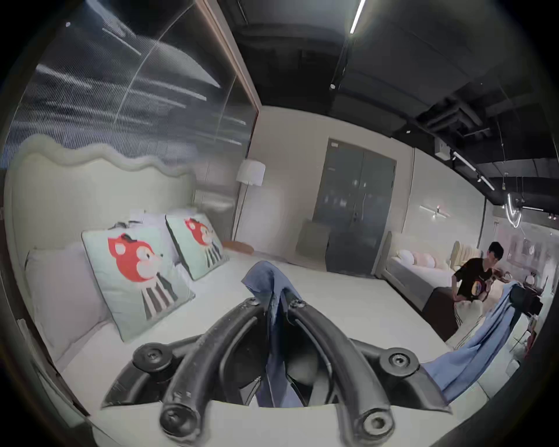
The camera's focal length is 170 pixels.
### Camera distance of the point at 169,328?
0.44 m

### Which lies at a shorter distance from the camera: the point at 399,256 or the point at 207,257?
the point at 207,257

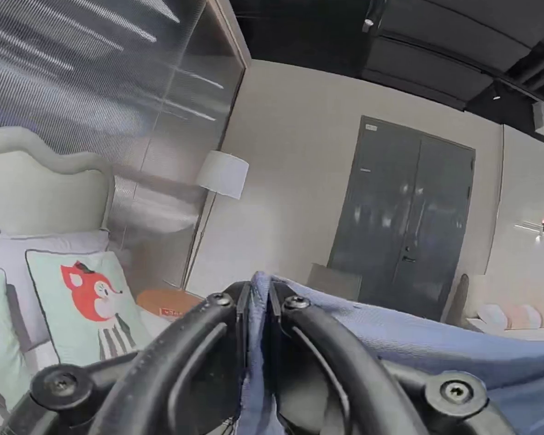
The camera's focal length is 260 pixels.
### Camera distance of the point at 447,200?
2.41 m

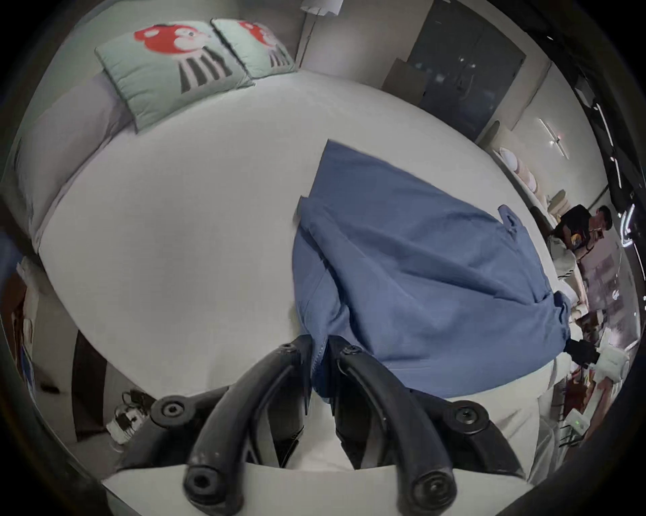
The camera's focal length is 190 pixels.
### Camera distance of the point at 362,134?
0.33 m

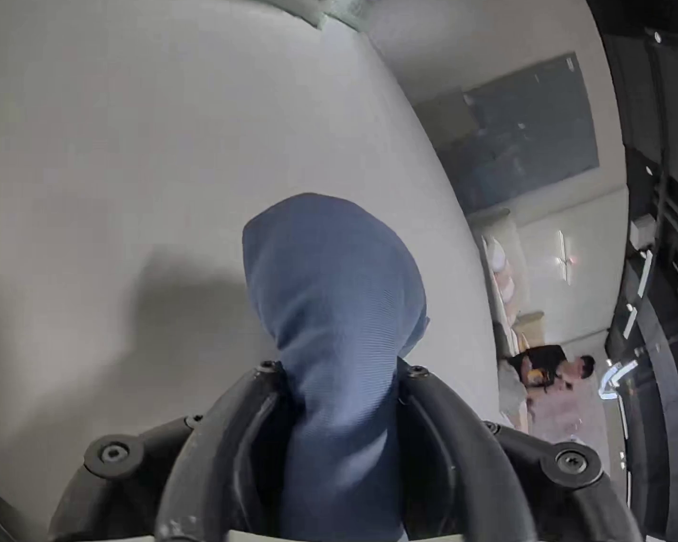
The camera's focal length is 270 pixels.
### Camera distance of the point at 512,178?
2.58 m

